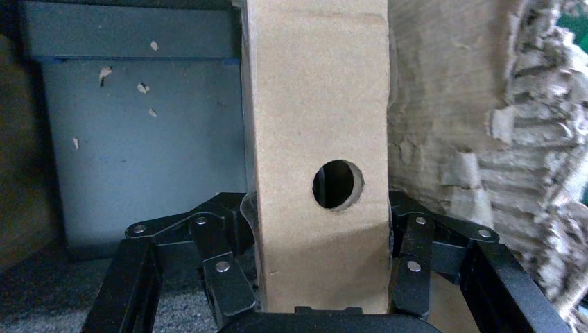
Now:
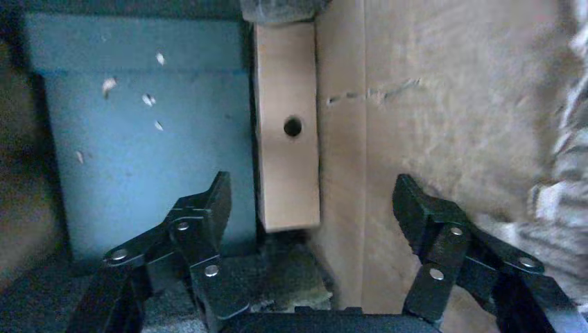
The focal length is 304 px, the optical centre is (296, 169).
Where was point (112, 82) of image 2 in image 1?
[108, 71]
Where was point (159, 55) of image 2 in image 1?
[153, 43]
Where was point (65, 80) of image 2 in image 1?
[63, 69]
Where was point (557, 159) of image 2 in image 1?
[507, 83]
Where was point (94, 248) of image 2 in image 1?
[89, 234]
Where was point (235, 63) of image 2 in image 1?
[225, 51]
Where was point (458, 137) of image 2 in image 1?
[428, 87]
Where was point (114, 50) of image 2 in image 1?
[109, 38]
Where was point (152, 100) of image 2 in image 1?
[147, 89]
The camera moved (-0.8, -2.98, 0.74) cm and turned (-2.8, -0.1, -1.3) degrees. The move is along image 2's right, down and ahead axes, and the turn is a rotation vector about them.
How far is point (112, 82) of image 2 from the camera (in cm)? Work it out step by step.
Same point in image 1: (108, 71)
Lens distortion: small
Corrected for the turn = (108, 71) rotated by (2.8, 0.1, 1.3) degrees = (108, 50)
Shift in y = 50 - 82 = -32 px
Pixels from centre = 50 - 169 = -119 px
Depth = (focal length · move down - pixels from centre · move ahead) / shift = (304 · (-2.98) - (-119) · 0.74) / (-32) = (-905.92 - (-88.06)) / (-32) = -817.86 / (-32) = 25.6 cm
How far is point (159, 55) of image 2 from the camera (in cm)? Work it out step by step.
Same point in image 1: (153, 43)
Lens distortion: small
Corrected for the turn = (153, 43) rotated by (2.8, 0.1, 1.3) degrees = (154, 22)
Shift in y = 22 - 55 = -33 px
Pixels from centre = 22 - 169 = -147 px
Depth = (focal length · move down - pixels from centre · move ahead) / shift = (304 · (-2.98) - (-147) · 0.74) / (-33) = (-905.92 - (-108.78)) / (-33) = -797.14 / (-33) = 24.2 cm
